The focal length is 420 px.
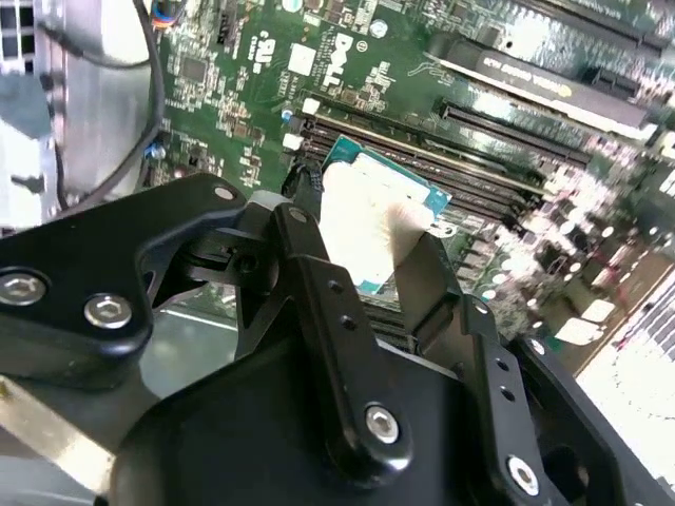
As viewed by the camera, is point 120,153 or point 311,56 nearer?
point 311,56

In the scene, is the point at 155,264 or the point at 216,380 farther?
the point at 155,264

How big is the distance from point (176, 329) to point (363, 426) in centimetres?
25.1

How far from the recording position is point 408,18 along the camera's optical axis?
0.667ft

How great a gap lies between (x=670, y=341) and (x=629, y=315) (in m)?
0.115

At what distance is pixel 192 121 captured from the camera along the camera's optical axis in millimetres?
233

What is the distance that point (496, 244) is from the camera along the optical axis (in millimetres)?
268

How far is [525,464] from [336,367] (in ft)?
0.121

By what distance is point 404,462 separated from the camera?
61mm

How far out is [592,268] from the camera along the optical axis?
0.267m

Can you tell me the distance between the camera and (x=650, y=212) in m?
0.243

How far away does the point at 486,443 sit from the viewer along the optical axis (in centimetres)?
7.3

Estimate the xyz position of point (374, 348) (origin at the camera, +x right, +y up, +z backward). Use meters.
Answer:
(0.007, -0.019, -0.079)

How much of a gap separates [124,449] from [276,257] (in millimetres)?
59

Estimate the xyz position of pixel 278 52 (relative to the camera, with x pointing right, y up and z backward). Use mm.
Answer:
(-29, 101, -213)

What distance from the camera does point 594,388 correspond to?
361 millimetres

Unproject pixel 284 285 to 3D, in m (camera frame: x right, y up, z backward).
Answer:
(-0.012, -0.008, -0.096)

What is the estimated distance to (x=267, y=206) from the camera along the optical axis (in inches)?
4.89

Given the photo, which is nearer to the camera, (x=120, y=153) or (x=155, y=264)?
(x=155, y=264)

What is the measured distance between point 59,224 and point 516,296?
11.00 inches

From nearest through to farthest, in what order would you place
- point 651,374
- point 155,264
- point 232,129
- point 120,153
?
point 155,264
point 232,129
point 120,153
point 651,374

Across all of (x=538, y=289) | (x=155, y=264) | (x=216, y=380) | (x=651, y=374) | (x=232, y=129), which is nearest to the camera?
(x=216, y=380)

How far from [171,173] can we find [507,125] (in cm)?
19.6
